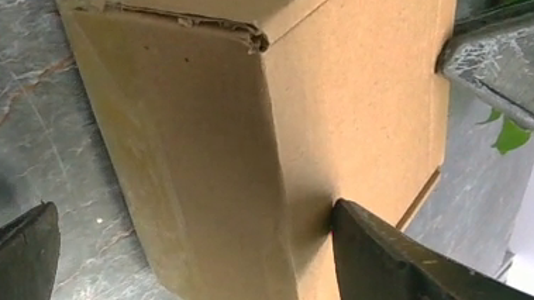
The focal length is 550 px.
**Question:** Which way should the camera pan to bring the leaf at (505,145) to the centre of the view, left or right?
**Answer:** right

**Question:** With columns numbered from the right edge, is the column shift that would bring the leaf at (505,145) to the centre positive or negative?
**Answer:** positive

